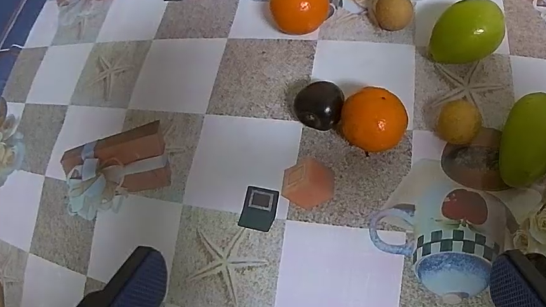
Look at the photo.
Q: Would you mind estimating how wide the orange located at 376,119 is?
(1) 133 mm
(2) 56 mm
(3) 86 mm
(4) 36 mm
A: (4) 36 mm
Q: distance from the orange located at 376,119 to the small yellow fruit located at 461,116?
(1) 100 mm
(2) 48 mm
A: (2) 48 mm
Q: Tell me how far into the scene the small yellow fruit located at 461,116 sits, measured from the camera.
(1) 131 mm
(2) 204 mm
A: (2) 204 mm
